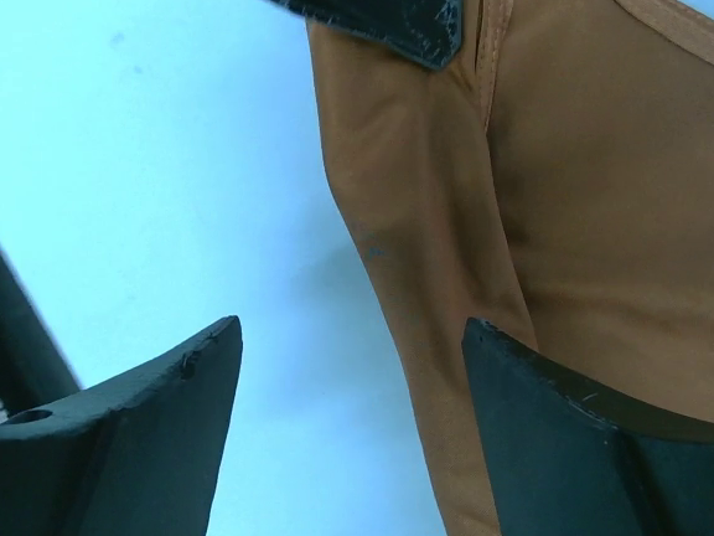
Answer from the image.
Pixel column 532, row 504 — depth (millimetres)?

About 95 mm from the camera.

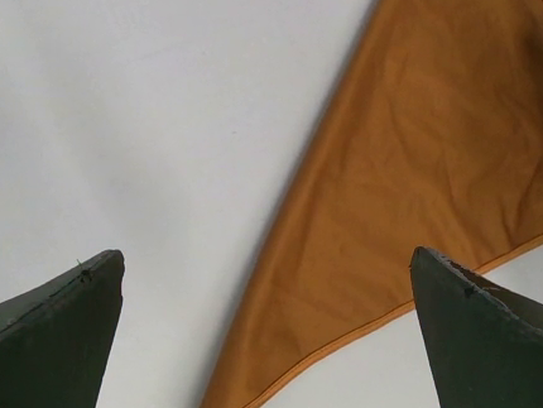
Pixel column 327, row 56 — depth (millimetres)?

About 397 mm from the camera.

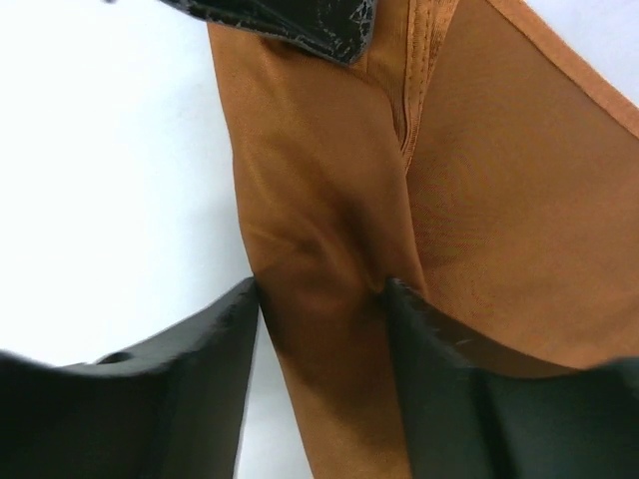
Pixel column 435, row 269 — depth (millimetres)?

About 171 mm from the camera.

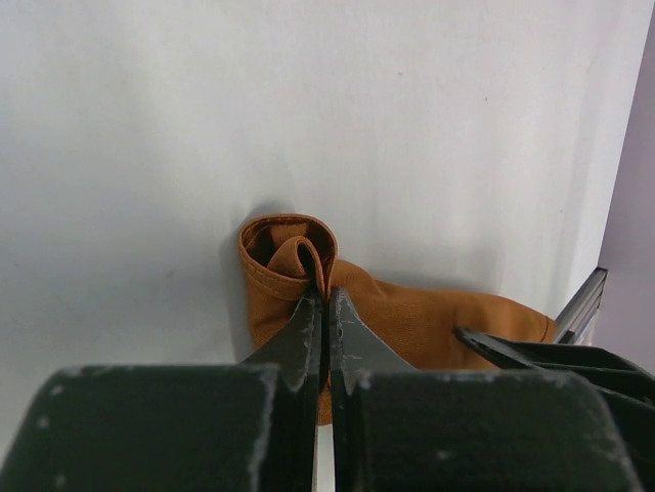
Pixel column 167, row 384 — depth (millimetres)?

About 34 mm from the camera.

